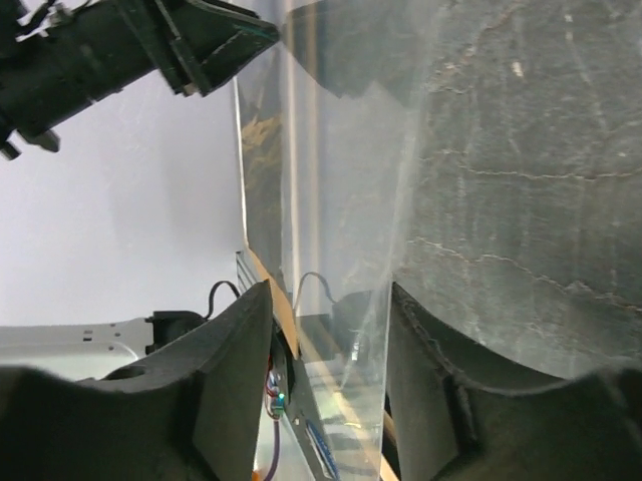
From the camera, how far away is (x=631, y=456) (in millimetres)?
29

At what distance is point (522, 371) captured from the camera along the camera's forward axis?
74 mm

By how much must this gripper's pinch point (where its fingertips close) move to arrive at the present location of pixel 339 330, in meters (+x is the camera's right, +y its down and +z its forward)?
(0.012, 0.048, 0.168)

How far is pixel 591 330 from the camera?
0.118 m

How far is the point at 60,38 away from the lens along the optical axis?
0.299 meters

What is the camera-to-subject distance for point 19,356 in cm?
43.6

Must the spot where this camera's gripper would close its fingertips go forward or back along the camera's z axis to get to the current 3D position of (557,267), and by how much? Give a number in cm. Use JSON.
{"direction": "back", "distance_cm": 2.2}

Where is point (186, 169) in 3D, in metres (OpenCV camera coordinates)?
(-0.243, -0.128, 0.788)

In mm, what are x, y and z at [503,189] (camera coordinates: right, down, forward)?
(62, -17, 145)

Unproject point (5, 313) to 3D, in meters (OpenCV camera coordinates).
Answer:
(-0.539, 0.125, 0.747)

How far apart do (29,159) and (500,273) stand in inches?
30.92

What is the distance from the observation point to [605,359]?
0.377ft

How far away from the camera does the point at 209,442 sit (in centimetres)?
6.3

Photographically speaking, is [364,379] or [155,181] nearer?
[364,379]

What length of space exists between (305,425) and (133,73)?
35.5cm

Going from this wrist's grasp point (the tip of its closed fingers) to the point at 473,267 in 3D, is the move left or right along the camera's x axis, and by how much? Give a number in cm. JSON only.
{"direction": "right", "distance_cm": 5.7}

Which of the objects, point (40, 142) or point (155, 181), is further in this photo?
point (155, 181)

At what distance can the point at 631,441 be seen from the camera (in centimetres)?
3.0

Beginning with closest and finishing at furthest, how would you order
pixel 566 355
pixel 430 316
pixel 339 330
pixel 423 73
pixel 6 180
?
pixel 430 316, pixel 566 355, pixel 423 73, pixel 339 330, pixel 6 180

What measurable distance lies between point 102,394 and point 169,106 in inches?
31.21

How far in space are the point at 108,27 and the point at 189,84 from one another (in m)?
0.062

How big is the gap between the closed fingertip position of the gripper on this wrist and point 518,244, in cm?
6.6

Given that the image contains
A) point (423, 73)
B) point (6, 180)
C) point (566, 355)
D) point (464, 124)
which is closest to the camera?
point (566, 355)

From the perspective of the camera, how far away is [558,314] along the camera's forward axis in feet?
0.423

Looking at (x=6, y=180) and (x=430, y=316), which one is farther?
(x=6, y=180)

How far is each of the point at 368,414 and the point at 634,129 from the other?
9.13 inches

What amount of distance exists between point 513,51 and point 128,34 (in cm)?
27.4
